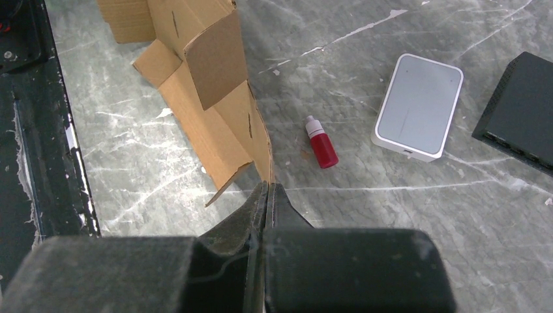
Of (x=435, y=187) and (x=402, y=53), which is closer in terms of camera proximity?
(x=435, y=187)

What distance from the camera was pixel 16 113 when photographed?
13.83 inches

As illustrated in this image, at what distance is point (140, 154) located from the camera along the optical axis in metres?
0.330

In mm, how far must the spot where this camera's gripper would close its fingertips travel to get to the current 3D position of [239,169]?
146

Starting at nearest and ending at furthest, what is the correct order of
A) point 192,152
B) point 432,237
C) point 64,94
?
point 432,237 → point 192,152 → point 64,94

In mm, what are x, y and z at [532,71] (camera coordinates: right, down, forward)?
(256, -86, 286)

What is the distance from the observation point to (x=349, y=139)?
31.3cm

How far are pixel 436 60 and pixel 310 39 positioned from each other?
0.149 m

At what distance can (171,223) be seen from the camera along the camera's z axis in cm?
30.9

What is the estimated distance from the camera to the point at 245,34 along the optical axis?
35.3 cm

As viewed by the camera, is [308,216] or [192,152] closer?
[308,216]

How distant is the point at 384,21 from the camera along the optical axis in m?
0.341

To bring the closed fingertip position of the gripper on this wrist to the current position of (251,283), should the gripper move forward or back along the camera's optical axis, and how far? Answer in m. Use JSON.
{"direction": "back", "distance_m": 0.090}

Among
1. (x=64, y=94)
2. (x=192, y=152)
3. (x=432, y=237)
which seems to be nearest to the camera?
(x=432, y=237)

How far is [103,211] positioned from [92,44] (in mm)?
223

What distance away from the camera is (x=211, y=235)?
3.26 inches

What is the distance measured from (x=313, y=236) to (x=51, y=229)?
396 millimetres

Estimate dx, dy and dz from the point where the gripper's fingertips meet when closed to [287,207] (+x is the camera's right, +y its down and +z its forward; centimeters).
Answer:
(0.8, 0.1, -4.1)

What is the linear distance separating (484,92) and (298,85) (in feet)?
0.679

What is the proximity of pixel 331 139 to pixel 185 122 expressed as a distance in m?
0.168

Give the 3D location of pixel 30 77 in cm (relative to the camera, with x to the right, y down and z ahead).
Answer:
(-32.7, -10.0, 36.4)

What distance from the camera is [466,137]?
0.302 meters

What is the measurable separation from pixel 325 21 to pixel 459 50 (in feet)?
0.523

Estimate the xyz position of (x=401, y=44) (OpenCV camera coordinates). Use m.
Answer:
(0.141, -0.131, 0.332)

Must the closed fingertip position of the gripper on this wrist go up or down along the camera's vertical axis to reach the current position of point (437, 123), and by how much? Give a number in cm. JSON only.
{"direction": "up", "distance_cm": 5.1}

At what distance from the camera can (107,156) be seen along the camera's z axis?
0.333m

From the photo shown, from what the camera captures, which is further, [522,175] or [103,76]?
[103,76]
